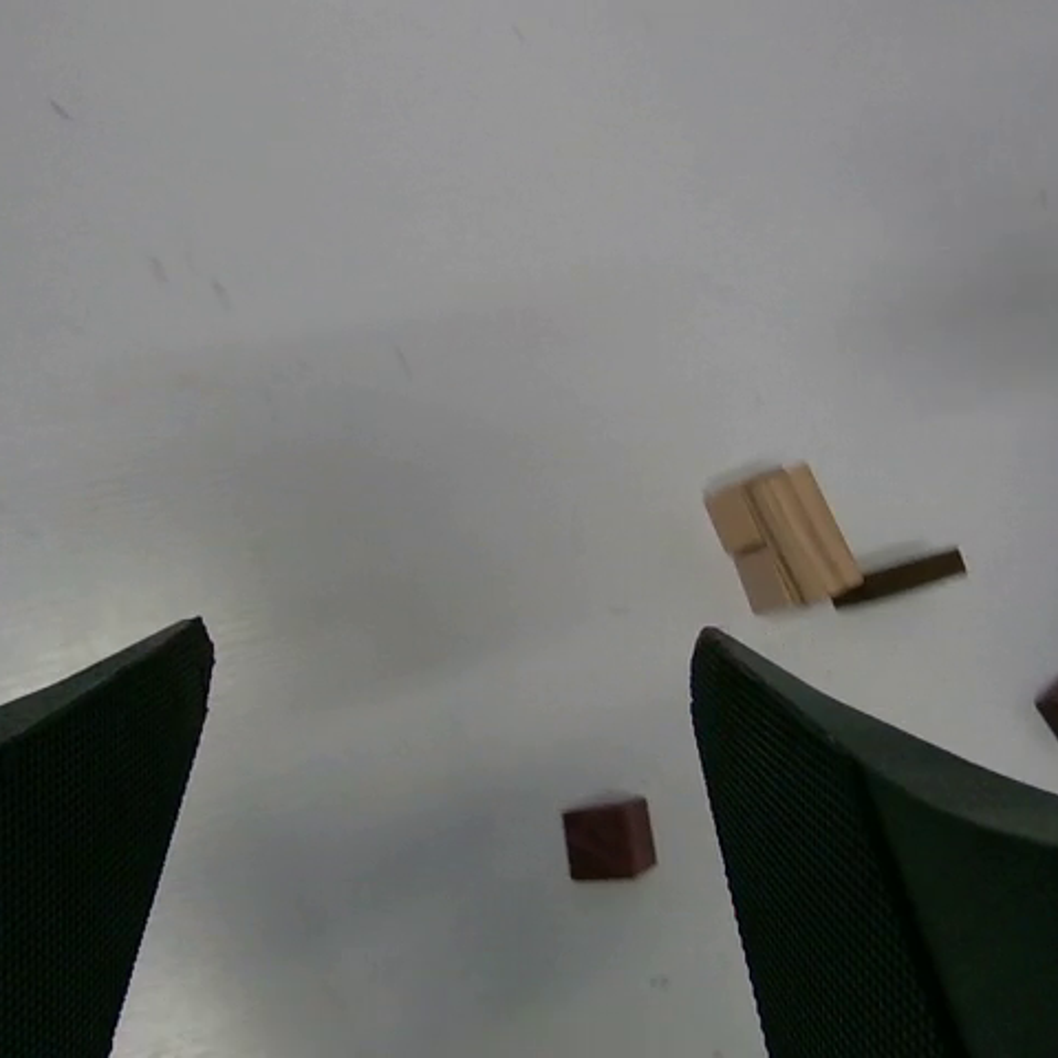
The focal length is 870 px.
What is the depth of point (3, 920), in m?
0.086
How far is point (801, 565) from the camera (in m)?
0.386
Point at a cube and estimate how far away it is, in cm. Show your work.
Pixel: (607, 832)
Edges: (568, 846), (651, 834)
Size in pixels = √((651 − 568)² + (846 − 834)²) = 84 px
Physical size ≈ 3.7 cm
Depth = focal length × physical size ÷ size in pixels = 870 × 3.7 ÷ 84 = 38.3 cm
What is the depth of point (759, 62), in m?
0.503
